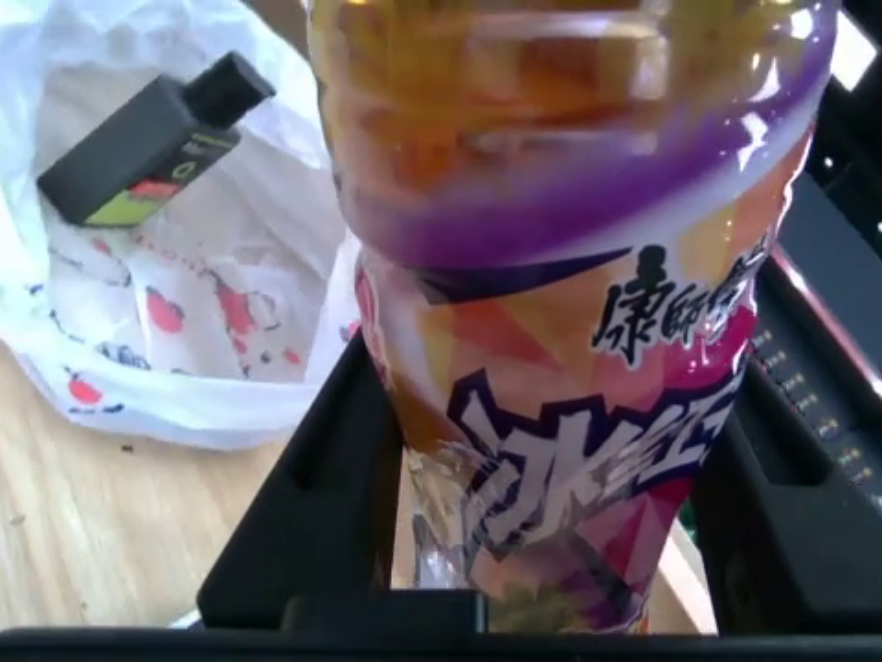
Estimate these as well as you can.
| the dark bottle at (x=168, y=135) longest visible dimension (inches) | 5 |
| the dark bottle at (x=168, y=135) distance from viewpoint (inches) | 12 |
| the white plastic shopping bag at (x=171, y=322) camera range (inches) | 13 |
